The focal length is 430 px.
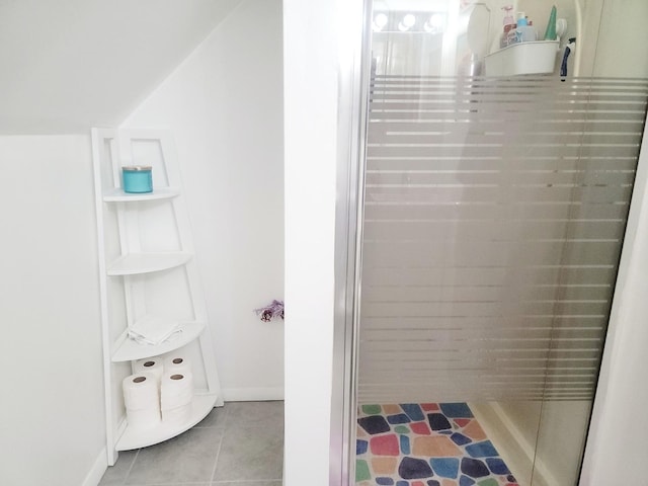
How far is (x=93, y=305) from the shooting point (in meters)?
1.70

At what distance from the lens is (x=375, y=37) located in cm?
107

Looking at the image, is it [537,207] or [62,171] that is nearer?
[537,207]

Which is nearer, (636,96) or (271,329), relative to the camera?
(636,96)

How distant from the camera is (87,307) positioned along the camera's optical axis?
164cm

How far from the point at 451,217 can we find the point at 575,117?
43cm

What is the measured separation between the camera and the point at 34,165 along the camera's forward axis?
1.31 meters

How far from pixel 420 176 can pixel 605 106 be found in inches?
22.3

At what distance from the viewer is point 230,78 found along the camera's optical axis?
1.92 meters

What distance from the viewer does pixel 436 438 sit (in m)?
1.37

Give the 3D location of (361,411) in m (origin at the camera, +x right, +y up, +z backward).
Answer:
(0.11, -0.50, -1.29)

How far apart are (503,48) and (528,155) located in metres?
0.28

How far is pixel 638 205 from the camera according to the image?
1.21 metres

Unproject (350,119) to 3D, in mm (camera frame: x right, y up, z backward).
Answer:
(68, 313, -1097)

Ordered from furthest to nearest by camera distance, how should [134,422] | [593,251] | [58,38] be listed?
[134,422] > [593,251] > [58,38]

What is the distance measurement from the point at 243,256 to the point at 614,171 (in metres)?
1.52

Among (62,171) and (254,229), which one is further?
(254,229)

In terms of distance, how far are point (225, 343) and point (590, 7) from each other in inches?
77.6

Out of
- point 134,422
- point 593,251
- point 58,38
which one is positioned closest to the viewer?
point 58,38

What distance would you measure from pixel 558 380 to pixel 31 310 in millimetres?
1620

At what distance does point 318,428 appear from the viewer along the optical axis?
128 cm

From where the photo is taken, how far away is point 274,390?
2.25 metres

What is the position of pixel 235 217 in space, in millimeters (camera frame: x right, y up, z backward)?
(-422, 123, -2055)
